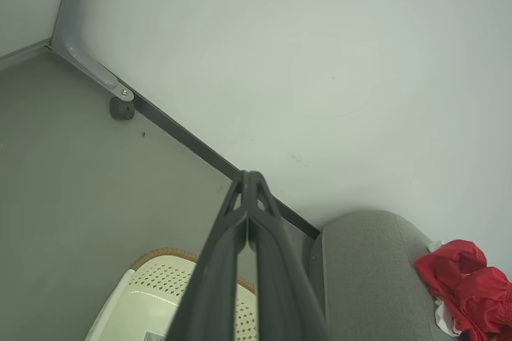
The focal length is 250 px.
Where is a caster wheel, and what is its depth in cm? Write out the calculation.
Location: (123, 110)
Endpoints: (109, 108), (134, 108)
Span in the image = 134 - 109 = 25 px
True span ≈ 6.0 cm
Depth = focal length × true span / span in the image = 250 × 6.0 / 25 = 60.0 cm
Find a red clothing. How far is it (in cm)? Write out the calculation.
Location: (473, 287)
Endpoints: (452, 313), (505, 275)
Span in the image = √((505 - 452)² + (313 - 275)²) = 65 px
True span ≈ 11.8 cm
Depth = focal length × true span / span in the image = 250 × 11.8 / 65 = 45.4 cm
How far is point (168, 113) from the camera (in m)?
0.668
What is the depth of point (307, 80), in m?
0.546
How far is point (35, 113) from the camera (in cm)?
49.2
